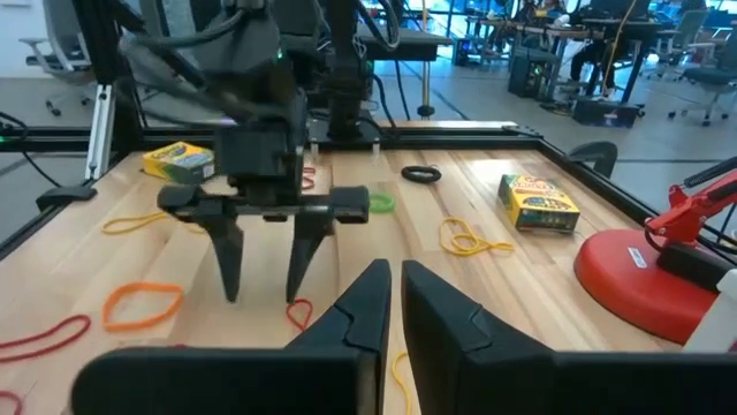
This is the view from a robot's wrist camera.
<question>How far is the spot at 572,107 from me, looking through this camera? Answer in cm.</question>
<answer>379 cm</answer>
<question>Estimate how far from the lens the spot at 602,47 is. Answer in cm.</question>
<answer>371 cm</answer>
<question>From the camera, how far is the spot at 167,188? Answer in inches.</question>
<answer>13 in</answer>
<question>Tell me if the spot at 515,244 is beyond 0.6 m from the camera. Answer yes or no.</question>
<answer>no</answer>
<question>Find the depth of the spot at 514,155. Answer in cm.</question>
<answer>67 cm</answer>
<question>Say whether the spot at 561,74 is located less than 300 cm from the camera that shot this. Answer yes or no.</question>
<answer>no</answer>
